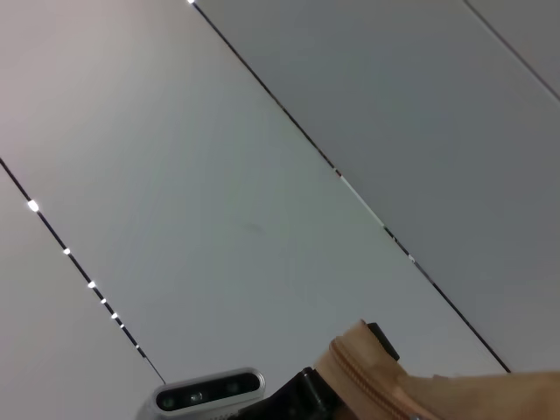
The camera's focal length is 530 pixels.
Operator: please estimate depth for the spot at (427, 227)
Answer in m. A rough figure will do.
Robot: Estimated at 0.74 meters.
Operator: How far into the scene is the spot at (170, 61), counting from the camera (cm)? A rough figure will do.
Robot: Looks like 86 centimeters.
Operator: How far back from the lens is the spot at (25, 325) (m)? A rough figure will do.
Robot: 0.73 meters.
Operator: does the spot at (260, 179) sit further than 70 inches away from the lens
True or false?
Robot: False
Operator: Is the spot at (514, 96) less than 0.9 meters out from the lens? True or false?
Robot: True
